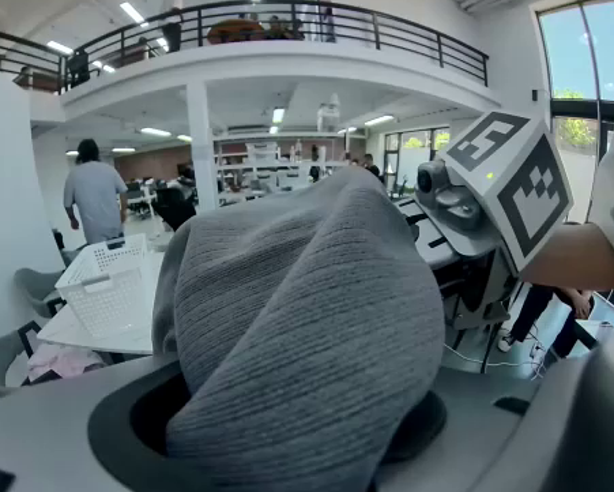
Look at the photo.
At which pixel can you see the white basket, and how far away, in metres?
Answer:
(x=115, y=288), 0.40 m
Depth comparison between the point at (x=385, y=98) and the point at (x=292, y=87): which is farther? Reply in plain English.
Answer:
Looks like the point at (x=385, y=98).
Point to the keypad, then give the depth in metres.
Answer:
I'd need a view that shows the keypad, and this one doesn't.
